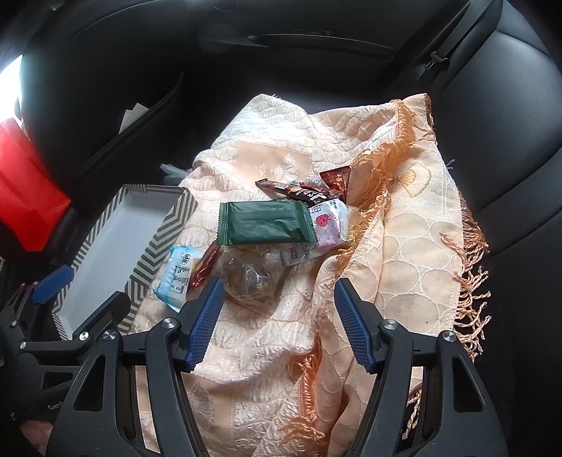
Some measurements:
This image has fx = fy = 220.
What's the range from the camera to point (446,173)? Looks like 18.4cm.
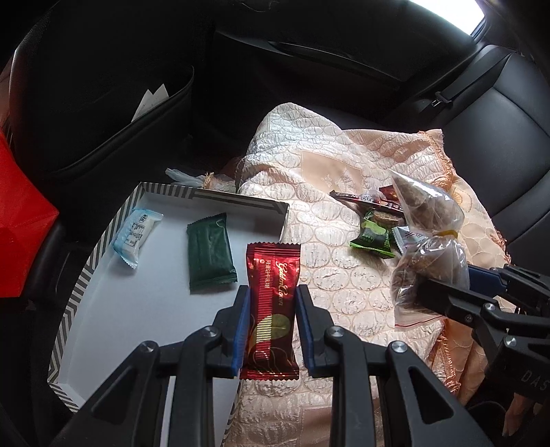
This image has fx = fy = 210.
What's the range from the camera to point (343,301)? Looks like 20.8cm.
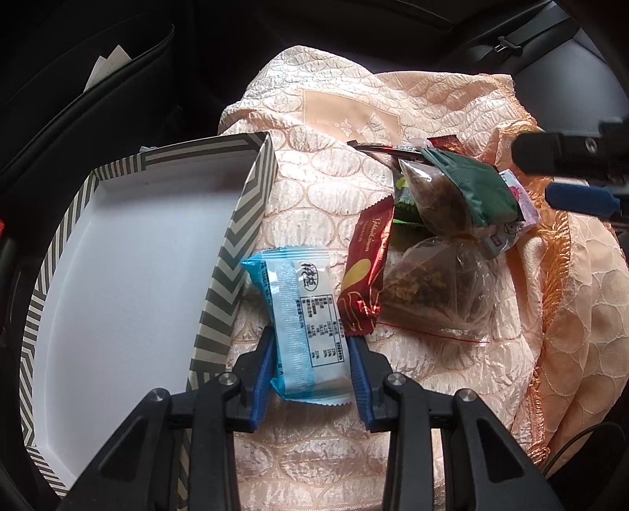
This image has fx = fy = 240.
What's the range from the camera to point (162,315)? Looks like 13.0cm.
